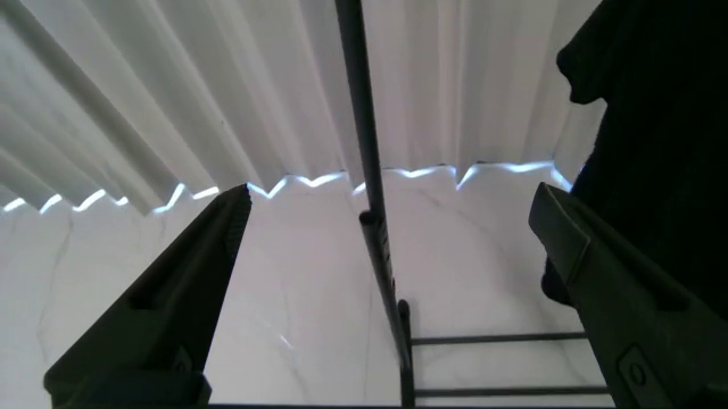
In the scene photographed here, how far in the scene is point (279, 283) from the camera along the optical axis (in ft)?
4.17

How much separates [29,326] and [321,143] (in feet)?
4.00

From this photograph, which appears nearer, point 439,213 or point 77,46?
point 77,46

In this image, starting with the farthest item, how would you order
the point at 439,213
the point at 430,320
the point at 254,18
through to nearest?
1. the point at 439,213
2. the point at 430,320
3. the point at 254,18

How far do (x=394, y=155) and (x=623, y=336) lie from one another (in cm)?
129.4

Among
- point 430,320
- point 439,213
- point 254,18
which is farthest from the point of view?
point 439,213

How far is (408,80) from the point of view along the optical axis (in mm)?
1110

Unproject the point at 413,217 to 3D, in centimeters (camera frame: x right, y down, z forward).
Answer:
(19.2, 4.3, 135.9)

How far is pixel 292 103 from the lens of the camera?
120.2cm

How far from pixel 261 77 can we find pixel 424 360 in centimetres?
96.5

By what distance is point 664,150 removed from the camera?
44.3 centimetres

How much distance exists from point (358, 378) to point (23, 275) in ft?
4.52

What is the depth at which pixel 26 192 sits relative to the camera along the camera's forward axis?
1.58 m

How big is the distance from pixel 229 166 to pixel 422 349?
968mm

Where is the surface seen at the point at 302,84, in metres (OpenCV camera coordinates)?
(-0.179, -0.370, 1.132)

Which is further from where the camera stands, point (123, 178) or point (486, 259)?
point (123, 178)

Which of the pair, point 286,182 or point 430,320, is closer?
point 430,320

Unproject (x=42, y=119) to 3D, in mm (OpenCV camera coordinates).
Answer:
(-1084, -294, 1257)

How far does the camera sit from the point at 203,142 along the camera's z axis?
1.32 meters

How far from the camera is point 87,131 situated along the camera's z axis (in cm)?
123.2

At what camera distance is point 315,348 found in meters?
1.12

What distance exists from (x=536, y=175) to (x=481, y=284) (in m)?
0.50

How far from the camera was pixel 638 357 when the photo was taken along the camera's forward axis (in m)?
0.13
